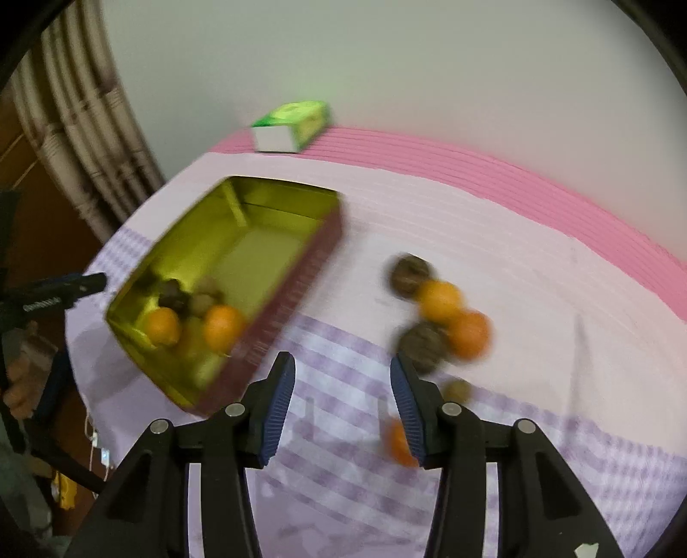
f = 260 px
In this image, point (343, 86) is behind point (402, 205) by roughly eighty-four millimetres.
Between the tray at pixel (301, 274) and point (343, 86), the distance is four hundred two millimetres.
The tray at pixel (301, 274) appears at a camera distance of two hundred ten millimetres.
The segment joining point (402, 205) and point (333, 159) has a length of one hundred fifty-nine millimetres.
